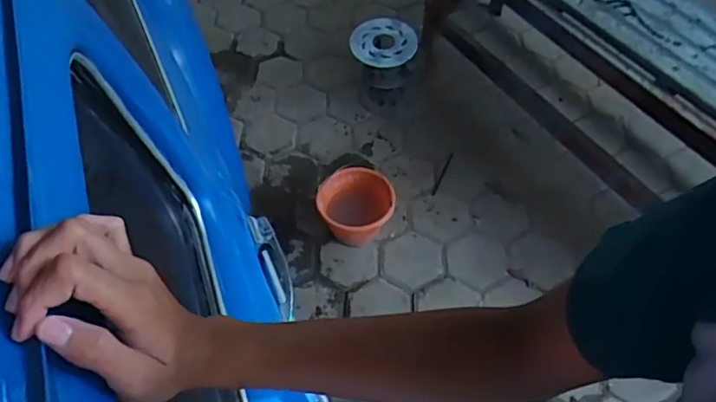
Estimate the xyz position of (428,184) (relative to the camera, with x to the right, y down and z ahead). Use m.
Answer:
(0.225, -0.051, 1.833)

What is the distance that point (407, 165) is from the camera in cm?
187.2

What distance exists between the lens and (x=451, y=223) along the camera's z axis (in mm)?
1786

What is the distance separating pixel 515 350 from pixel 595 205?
1.461 meters

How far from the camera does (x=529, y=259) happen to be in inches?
66.15

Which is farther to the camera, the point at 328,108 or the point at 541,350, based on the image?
the point at 328,108

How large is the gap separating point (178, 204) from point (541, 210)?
4.200 feet

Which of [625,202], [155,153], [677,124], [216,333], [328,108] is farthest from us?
[328,108]

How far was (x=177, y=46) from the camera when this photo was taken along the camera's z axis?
140.2 centimetres

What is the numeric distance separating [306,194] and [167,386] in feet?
5.292

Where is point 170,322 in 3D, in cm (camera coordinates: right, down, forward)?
(-10.9, 7.1, 33.6)

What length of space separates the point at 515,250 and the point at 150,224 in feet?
4.061

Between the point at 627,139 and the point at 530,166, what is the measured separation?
31.0 centimetres

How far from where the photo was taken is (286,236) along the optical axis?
70.91 inches

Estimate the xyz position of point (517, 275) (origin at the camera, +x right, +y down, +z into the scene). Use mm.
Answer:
(460, 216, 1660)

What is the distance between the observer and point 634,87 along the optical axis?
1.387 m

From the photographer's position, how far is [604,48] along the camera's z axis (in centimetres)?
143.4

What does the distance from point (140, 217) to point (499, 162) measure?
1.357m

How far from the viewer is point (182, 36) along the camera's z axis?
142.5 centimetres

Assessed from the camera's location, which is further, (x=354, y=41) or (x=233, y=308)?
(x=354, y=41)

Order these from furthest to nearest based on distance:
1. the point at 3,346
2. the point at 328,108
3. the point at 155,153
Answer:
the point at 328,108
the point at 155,153
the point at 3,346

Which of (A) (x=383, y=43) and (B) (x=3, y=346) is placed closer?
(B) (x=3, y=346)

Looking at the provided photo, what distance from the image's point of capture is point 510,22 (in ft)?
6.651
